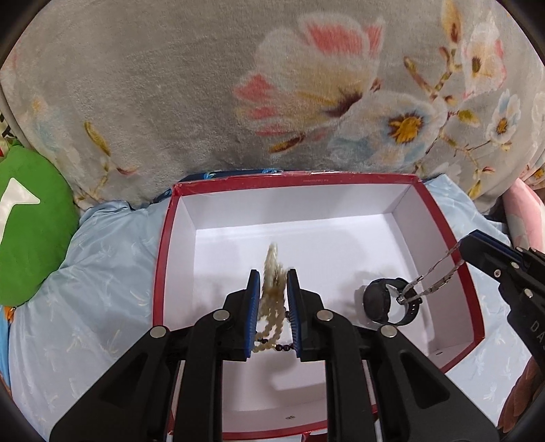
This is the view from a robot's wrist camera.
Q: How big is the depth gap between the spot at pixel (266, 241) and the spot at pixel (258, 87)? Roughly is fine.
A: Something like 72 mm.
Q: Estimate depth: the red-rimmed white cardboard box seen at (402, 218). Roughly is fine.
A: Maybe 290 mm.
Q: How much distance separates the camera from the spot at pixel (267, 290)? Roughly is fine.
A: Approximately 124 mm.
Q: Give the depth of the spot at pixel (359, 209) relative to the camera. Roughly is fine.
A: 296 mm, roughly.
